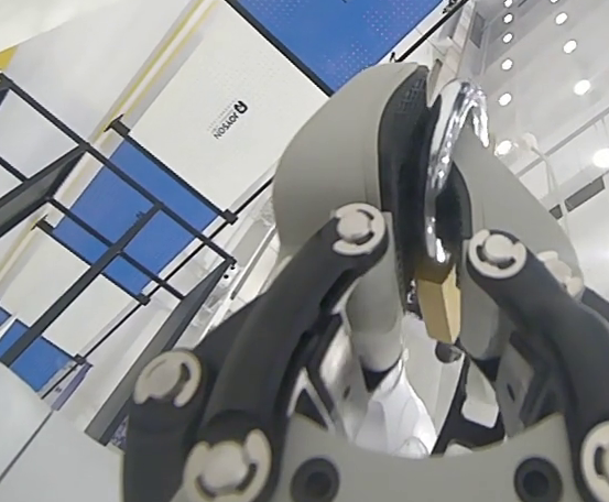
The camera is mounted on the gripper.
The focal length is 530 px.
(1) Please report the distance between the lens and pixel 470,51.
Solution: That's 1119.1 cm.
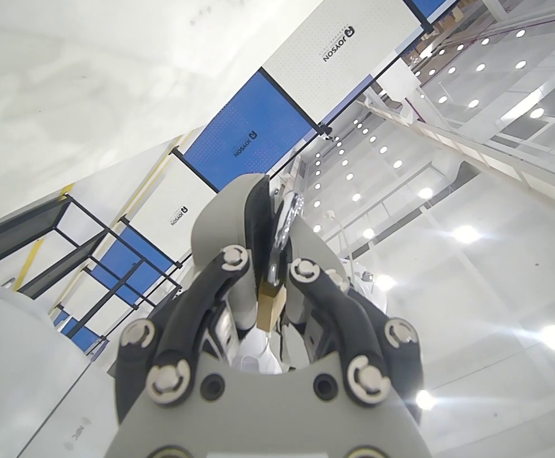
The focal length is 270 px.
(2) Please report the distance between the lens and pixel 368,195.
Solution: That's 1007.6 cm.
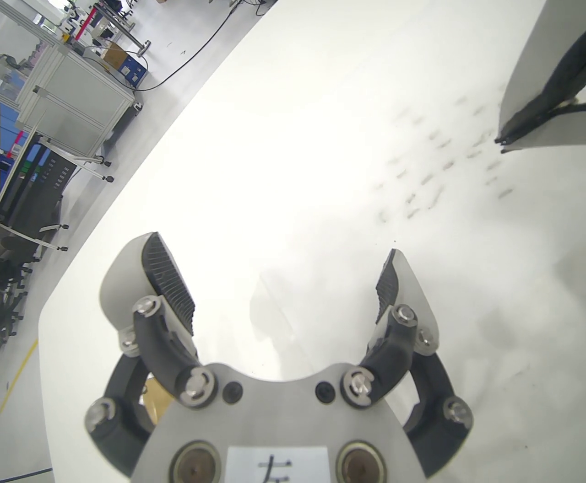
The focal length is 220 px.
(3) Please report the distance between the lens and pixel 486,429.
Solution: That's 9.8 cm.
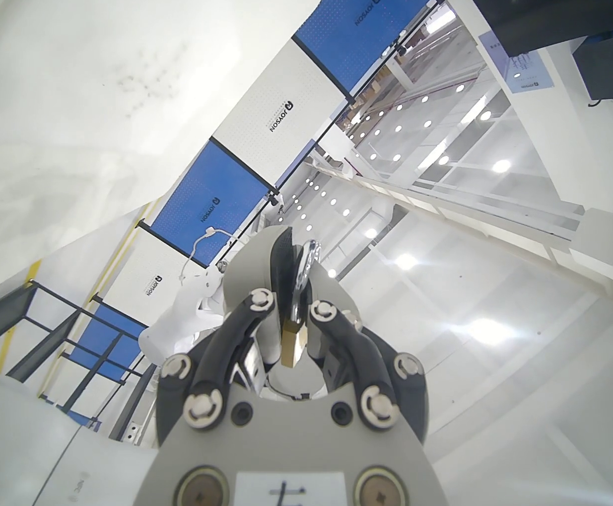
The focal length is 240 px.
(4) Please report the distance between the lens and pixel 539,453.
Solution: That's 525.8 cm.
